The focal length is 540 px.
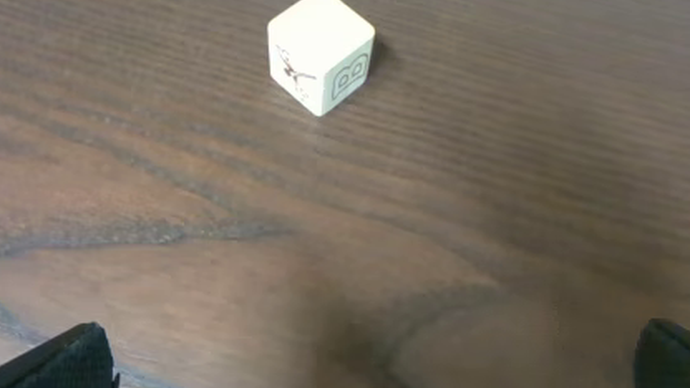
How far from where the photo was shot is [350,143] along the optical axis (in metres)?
0.211

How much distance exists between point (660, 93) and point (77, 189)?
24.5 centimetres

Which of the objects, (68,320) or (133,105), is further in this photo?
(133,105)

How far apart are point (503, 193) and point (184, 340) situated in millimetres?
126

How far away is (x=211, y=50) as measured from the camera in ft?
0.739

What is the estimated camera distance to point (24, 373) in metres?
0.077

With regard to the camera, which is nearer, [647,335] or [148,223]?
[647,335]

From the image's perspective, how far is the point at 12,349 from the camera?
172 mm

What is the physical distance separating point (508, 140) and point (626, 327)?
0.082 metres

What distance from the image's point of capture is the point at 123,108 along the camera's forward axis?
0.211m

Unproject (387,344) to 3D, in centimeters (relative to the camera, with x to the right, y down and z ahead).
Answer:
(1.4, 5.0, 18.1)

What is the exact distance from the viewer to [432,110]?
22.1cm

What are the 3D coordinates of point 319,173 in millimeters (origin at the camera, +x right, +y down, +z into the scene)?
(-9, -8, 205)

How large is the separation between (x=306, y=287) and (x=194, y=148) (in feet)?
0.225

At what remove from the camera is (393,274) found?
19.1 centimetres

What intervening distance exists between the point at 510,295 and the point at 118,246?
0.451 feet

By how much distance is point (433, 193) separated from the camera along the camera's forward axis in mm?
205

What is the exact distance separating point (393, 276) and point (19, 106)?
6.13 inches

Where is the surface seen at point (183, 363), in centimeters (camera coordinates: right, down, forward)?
(-5.1, 5.3, 17.4)

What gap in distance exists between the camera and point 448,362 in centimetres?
18.0

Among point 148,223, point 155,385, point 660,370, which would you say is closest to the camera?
point 660,370

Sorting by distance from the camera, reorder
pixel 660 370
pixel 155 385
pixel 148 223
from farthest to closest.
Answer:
pixel 148 223
pixel 155 385
pixel 660 370
